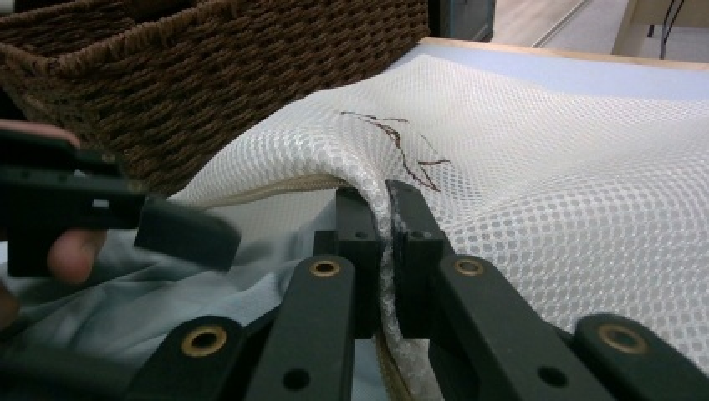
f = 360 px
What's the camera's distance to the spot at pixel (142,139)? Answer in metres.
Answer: 0.238 metres.
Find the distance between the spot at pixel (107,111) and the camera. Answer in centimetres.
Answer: 21.7 centimetres.
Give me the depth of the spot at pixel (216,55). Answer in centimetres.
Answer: 25.3 centimetres.
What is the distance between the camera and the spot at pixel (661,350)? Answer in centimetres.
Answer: 5.4 centimetres.
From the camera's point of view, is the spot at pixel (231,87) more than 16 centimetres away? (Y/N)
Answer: Y.
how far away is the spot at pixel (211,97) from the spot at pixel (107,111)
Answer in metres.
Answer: 0.067 metres.
